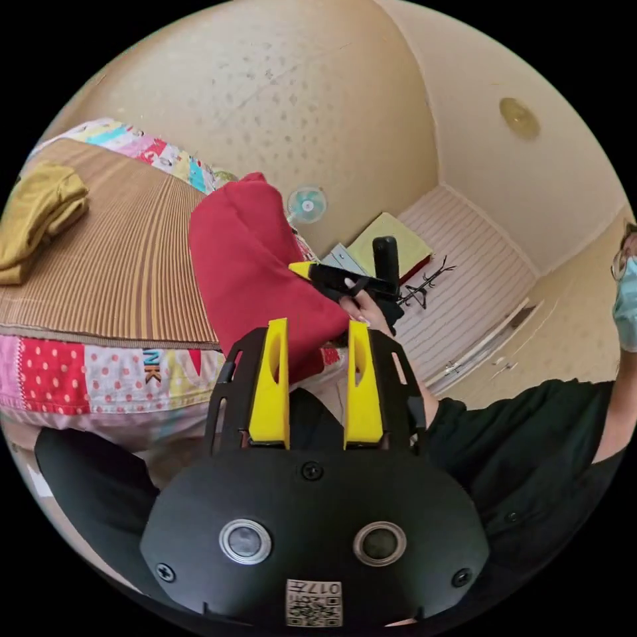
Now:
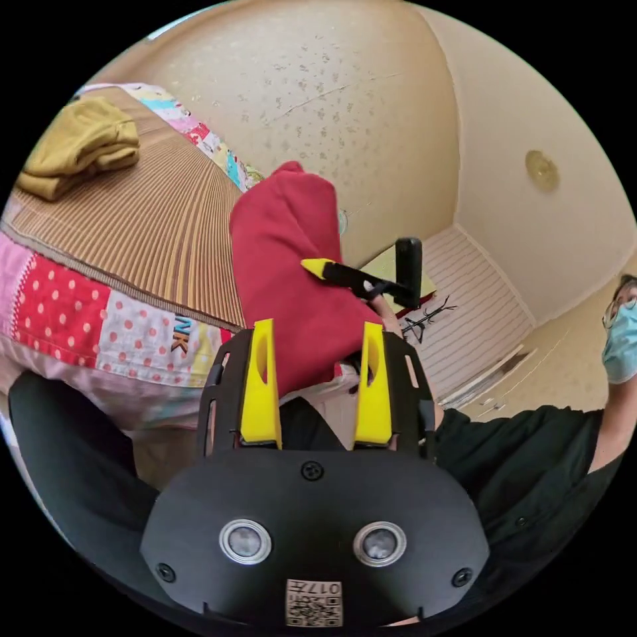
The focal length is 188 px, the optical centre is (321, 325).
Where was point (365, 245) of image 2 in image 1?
[351, 219]
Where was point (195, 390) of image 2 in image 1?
[179, 410]
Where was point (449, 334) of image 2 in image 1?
[452, 296]
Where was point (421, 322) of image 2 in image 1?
[422, 287]
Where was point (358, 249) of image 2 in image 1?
[343, 225]
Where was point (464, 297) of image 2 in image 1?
[462, 256]
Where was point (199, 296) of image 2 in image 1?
[164, 324]
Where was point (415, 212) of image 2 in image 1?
[396, 177]
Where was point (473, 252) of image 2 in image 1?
[464, 209]
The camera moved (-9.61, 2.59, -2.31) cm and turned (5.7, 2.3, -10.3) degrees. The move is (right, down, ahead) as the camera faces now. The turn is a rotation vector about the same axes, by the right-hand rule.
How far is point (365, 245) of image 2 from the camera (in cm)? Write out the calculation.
Same point in image 1: (351, 219)
Lens distortion: too large to triangulate
Depth: about 292.7 cm
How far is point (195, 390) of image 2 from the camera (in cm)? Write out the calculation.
Same point in image 1: (179, 410)
Lens distortion: too large to triangulate
Depth: about 28.7 cm
